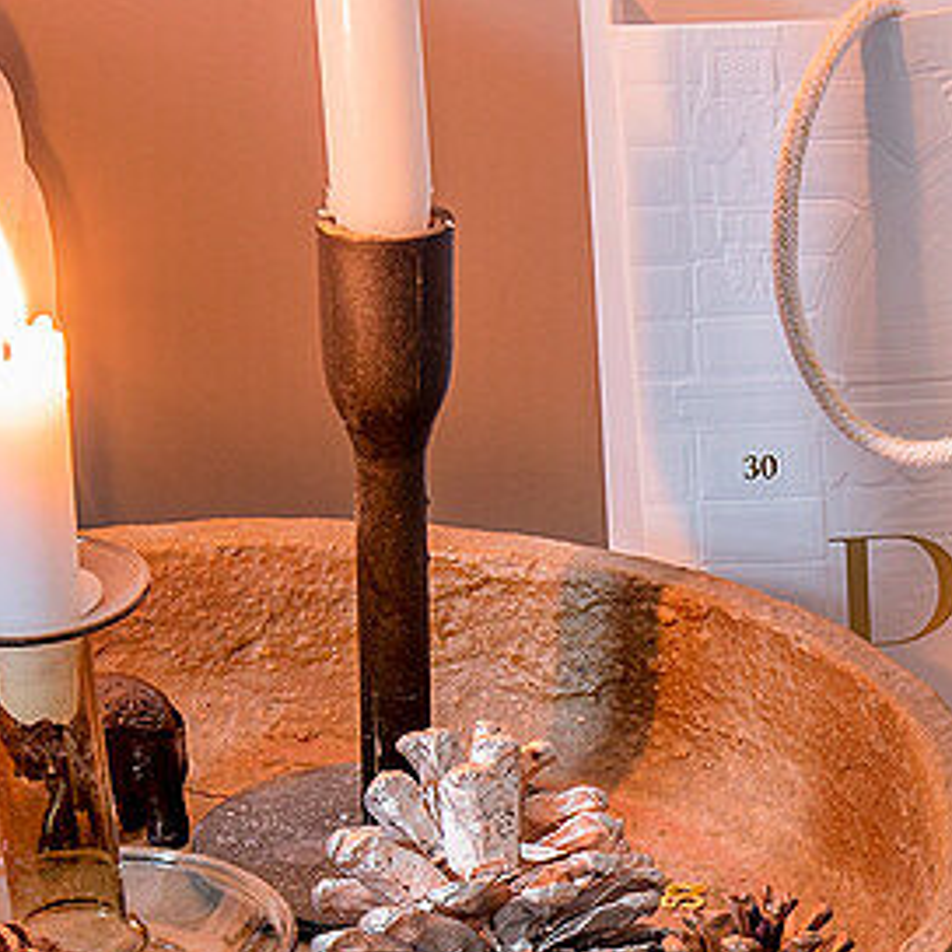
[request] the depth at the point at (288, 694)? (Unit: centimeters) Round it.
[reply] 107 centimeters
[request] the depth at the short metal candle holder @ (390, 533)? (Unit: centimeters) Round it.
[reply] 99 centimeters
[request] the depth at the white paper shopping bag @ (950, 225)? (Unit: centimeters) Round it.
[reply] 104 centimeters
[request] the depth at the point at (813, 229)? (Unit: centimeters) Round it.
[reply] 104 centimeters
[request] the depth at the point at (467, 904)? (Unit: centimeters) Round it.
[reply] 91 centimeters
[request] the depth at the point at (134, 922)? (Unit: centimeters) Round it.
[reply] 97 centimeters
